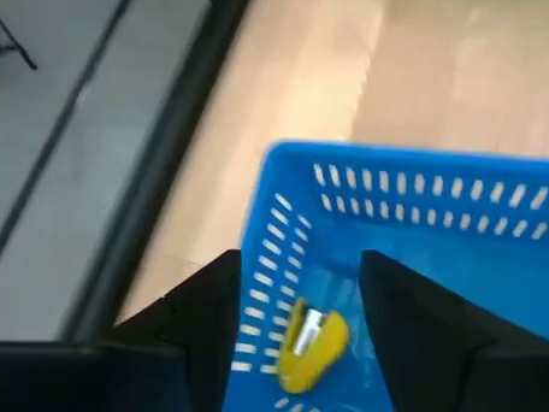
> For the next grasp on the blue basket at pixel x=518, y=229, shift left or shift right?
right
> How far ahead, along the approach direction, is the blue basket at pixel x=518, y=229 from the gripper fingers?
That'd be 5.3cm.
